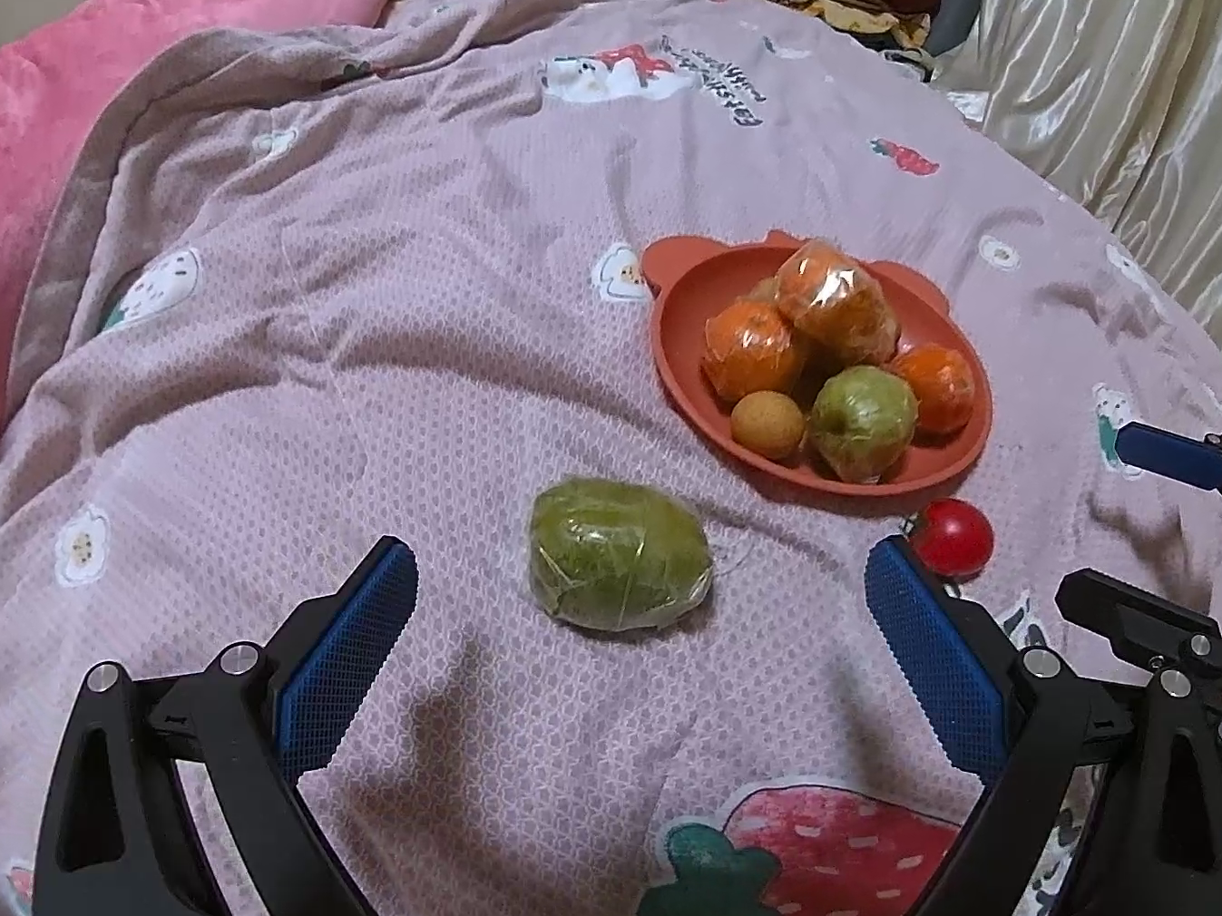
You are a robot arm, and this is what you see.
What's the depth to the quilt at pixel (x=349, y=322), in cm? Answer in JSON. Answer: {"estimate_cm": 19.6}
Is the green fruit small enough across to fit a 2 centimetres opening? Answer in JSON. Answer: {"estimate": false}
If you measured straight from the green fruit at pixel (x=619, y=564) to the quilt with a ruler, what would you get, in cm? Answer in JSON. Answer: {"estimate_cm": 14.1}
